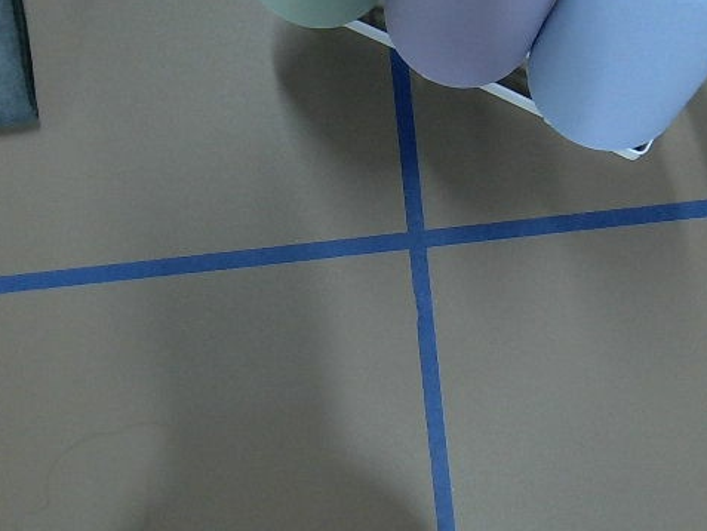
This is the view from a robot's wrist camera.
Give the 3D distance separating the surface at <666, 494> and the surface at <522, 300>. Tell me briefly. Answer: A string stretched from the surface at <666, 494> to the surface at <522, 300> would measure 136mm.
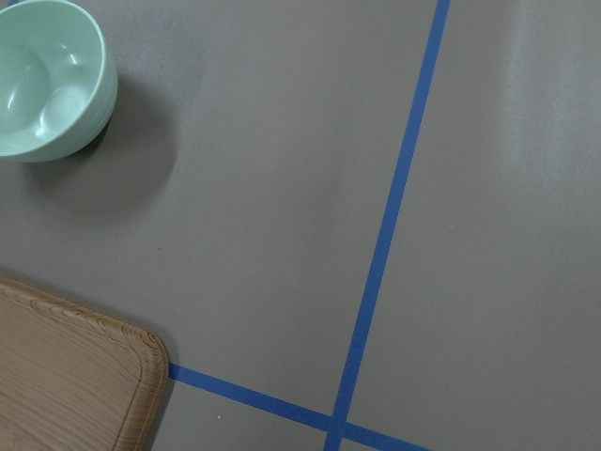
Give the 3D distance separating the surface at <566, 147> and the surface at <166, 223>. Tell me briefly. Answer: A string stretched from the surface at <566, 147> to the surface at <166, 223> would measure 300mm.
